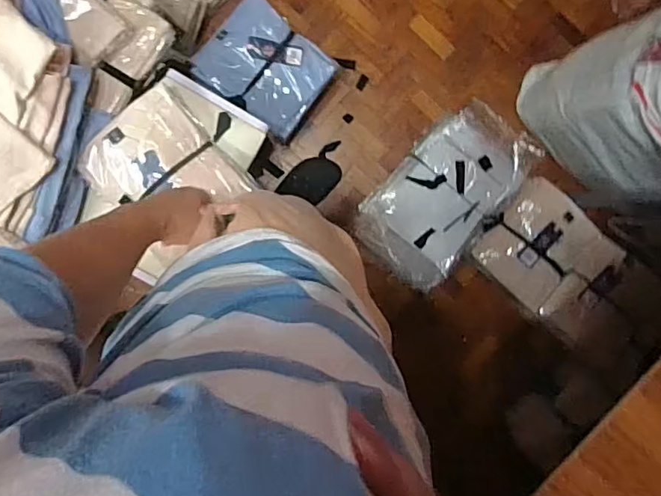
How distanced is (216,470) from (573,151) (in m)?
1.310

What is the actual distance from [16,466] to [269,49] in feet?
3.515

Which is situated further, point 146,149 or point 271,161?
point 271,161

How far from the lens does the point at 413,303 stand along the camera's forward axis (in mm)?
1437

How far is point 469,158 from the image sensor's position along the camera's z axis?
127.5 cm

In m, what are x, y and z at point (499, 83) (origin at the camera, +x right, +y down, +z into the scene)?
(0.438, -0.430, 1.356)

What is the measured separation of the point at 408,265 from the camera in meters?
1.299

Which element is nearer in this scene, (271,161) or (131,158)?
(131,158)

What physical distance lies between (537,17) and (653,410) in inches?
43.51

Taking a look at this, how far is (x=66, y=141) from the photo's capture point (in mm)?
849

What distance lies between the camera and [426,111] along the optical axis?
4.512 ft

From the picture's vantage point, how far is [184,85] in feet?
3.191

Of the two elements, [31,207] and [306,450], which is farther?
[31,207]

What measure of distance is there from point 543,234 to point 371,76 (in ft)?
1.892

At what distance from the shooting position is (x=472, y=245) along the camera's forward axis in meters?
1.301

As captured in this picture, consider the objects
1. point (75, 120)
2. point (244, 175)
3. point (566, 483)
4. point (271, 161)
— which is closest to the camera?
point (566, 483)

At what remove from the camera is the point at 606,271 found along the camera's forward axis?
1.285m

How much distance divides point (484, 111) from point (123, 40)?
2.716 feet

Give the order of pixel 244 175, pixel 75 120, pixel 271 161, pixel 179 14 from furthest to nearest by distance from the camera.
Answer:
pixel 271 161 > pixel 179 14 > pixel 244 175 > pixel 75 120

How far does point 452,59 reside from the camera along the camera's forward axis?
1.355m

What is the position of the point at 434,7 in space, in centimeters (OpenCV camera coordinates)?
(26.5, -61.8, 132.4)

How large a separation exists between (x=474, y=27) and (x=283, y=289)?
113.2 centimetres

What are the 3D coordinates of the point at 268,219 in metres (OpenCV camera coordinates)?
(-0.069, -0.035, 0.611)
